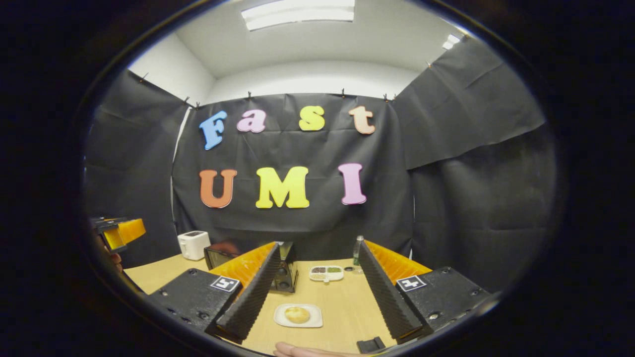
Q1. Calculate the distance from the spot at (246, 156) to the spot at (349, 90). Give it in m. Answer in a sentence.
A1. Between the spot at (246, 156) and the spot at (349, 90), the distance is 1.238 m.

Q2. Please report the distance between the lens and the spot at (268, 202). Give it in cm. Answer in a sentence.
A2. The range from the camera to the spot at (268, 202) is 101.8 cm.

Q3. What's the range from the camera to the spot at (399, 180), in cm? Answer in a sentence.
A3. From where the picture was taken, the spot at (399, 180) is about 101.4 cm away.

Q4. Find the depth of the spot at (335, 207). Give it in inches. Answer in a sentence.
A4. Relative to the camera, the spot at (335, 207) sits at a depth of 38.8 in.

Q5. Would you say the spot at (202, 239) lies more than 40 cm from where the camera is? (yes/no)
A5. Yes

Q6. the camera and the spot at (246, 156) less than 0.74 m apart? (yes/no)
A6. No

